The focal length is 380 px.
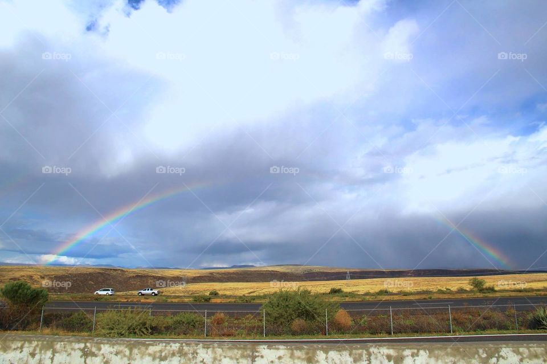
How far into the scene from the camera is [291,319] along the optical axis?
65.1 feet

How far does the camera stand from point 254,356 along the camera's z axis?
548 centimetres

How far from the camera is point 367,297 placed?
4994 cm

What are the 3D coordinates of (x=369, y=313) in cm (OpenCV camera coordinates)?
(724, 988, 2847)

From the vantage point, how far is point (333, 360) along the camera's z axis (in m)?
5.36

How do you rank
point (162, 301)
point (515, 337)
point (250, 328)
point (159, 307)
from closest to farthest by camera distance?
1. point (515, 337)
2. point (250, 328)
3. point (159, 307)
4. point (162, 301)

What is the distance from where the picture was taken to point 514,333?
17891mm

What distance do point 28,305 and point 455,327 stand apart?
23917 mm

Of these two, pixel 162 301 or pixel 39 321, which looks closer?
pixel 39 321

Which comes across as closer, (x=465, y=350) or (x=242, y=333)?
(x=465, y=350)

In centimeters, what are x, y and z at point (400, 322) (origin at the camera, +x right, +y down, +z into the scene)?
(703, 778, 2095)

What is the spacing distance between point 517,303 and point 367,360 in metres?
37.9

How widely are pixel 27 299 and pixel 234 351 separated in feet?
71.5

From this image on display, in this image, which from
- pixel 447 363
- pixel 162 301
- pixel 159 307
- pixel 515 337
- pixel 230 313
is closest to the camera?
pixel 447 363

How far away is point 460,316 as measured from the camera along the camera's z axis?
23.6 meters

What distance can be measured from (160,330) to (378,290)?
54.6 meters

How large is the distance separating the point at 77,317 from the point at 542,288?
206 feet

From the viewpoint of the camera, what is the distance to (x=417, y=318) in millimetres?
21203

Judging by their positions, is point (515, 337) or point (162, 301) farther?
point (162, 301)

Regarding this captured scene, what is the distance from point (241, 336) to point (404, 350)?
572 inches

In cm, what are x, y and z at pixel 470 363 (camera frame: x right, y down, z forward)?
(273, 251, 522)

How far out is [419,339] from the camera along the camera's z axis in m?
16.8

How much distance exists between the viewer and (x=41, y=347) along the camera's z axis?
6047mm
